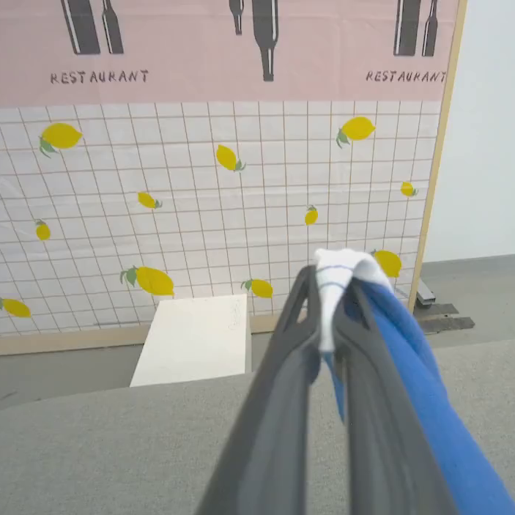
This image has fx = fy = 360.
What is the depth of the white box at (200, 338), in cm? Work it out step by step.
Real size ~ 23.2 cm
Opposite edges: (144, 343), (250, 335)
Size in pixels = sqrt((250 - 144)**2 + (343 - 335)**2) = 106 px
Distance from the camera = focal length * real size / size in pixels = 360 * 23.2 / 106 = 78.8 cm
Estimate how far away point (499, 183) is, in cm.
109.7
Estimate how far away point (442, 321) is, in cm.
105.6
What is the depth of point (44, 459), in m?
0.340
